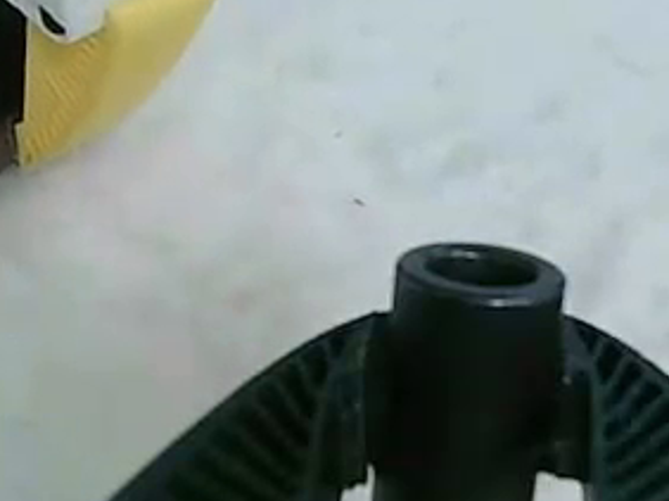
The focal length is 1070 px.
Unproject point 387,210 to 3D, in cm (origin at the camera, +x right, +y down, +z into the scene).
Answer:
(1.2, -0.9, 24.2)

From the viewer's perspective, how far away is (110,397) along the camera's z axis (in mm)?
216

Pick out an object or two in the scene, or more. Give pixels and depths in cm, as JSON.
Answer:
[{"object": "black sleeve", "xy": [466, 411], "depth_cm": 12.0}]

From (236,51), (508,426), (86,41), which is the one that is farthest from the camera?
(236,51)

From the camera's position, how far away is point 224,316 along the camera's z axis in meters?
0.227

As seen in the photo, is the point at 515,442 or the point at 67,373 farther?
the point at 67,373

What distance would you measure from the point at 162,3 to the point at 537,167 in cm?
10.0

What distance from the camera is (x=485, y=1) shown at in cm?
28.2

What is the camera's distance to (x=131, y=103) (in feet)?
0.710

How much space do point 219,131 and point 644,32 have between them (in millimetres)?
118

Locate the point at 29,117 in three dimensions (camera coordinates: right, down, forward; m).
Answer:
(-0.059, -0.026, 0.222)

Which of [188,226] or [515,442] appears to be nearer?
[515,442]

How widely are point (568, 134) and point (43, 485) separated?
13.8cm

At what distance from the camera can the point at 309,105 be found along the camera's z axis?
0.258 metres

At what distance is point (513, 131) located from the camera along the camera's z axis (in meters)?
0.257

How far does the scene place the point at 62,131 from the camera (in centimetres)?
22.0

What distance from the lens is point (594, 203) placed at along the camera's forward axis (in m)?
0.246

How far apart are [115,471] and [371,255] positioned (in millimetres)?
67
